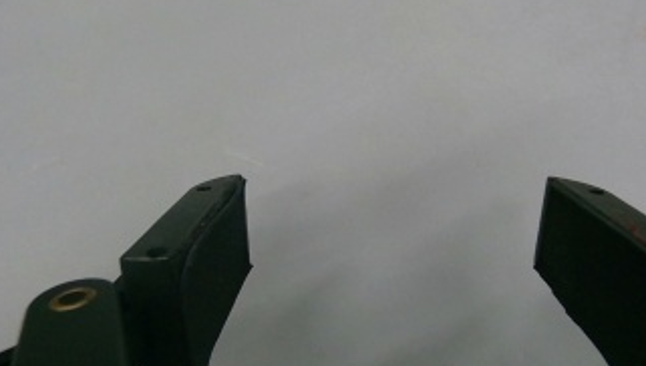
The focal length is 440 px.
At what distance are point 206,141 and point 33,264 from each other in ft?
0.21

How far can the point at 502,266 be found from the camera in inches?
4.96

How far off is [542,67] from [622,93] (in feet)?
0.10

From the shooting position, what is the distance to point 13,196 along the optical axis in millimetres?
150

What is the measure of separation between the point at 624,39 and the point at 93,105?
0.661 ft

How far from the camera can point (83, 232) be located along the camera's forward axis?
14.2cm

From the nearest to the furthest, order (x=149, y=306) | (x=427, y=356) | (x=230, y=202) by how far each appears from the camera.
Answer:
(x=149, y=306)
(x=230, y=202)
(x=427, y=356)

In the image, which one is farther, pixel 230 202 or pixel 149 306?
pixel 230 202

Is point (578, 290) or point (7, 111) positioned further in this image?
point (7, 111)

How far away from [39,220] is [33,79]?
61 mm

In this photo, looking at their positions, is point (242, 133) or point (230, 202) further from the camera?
point (242, 133)

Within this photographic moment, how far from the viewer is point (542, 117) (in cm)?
14.7

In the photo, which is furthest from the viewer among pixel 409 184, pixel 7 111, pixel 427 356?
pixel 7 111

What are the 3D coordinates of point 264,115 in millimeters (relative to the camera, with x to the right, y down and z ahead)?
(-20, -24, 157)

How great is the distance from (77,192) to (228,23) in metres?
0.09

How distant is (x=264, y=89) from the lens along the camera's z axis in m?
0.16

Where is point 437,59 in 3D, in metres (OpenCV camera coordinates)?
(0.043, -0.047, 0.162)

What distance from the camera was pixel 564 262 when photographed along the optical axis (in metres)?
0.09

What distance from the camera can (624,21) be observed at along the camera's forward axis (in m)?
0.16

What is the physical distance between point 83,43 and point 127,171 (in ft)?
0.22

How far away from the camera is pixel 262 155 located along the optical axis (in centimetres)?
14.9

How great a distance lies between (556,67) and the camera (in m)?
0.16

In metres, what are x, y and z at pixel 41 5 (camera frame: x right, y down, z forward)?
(-0.118, -0.075, 0.190)
